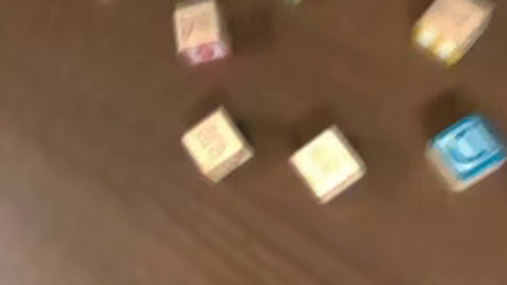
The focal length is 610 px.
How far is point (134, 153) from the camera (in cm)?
42.3
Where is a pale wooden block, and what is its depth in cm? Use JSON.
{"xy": [215, 144], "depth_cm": 38.2}
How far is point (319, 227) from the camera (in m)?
0.379
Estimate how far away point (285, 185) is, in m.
0.393
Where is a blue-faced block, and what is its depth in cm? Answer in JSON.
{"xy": [468, 151], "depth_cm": 34.6}
